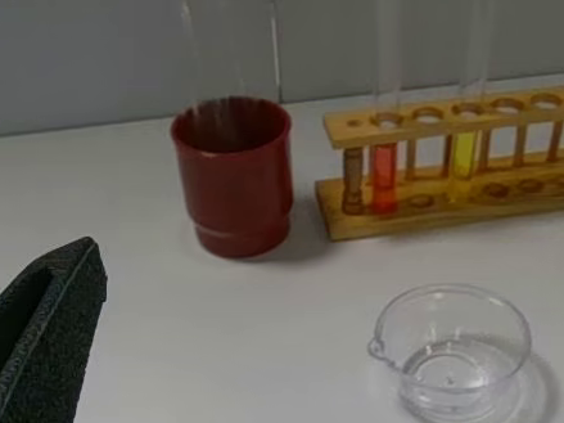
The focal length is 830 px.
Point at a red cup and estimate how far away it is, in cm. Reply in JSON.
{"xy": [231, 131], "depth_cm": 59.2}
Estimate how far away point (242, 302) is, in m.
0.545
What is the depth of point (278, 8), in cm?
70.5
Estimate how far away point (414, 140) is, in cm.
56.4
